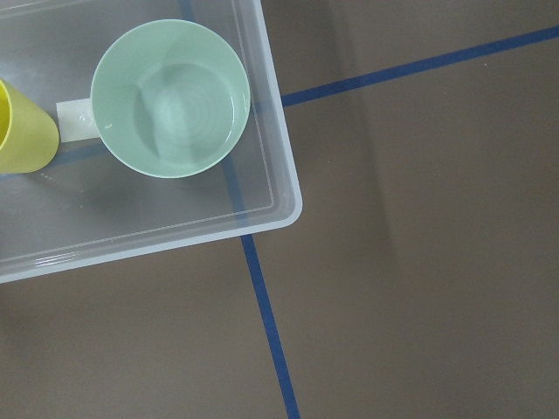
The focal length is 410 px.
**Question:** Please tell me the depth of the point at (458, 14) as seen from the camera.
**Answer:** Approximately 35.8 cm.

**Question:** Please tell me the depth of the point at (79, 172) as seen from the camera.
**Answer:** Approximately 34.8 cm.

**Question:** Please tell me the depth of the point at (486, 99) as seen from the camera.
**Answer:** Approximately 35.7 cm.

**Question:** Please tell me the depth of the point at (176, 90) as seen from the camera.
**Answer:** Approximately 35.0 cm.

